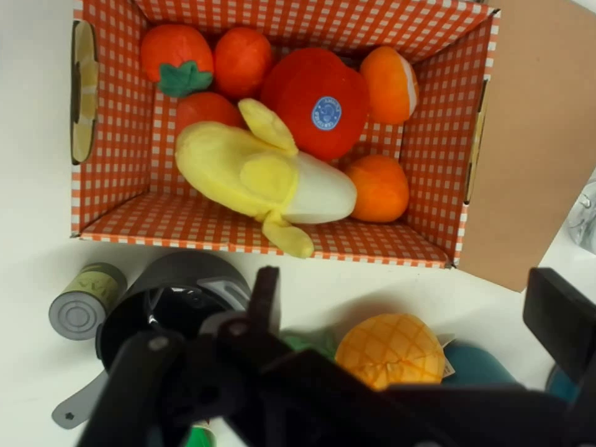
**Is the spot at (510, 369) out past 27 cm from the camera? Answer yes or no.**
yes

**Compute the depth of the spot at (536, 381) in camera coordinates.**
50.2 cm

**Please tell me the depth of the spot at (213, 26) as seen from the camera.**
34.3 cm

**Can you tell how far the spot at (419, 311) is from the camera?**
46.1 cm

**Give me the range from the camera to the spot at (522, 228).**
43.0 cm

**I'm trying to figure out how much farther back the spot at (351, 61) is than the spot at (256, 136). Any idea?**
6.5 cm

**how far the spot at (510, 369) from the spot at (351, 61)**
37.0 cm

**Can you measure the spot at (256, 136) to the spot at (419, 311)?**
26.4 cm

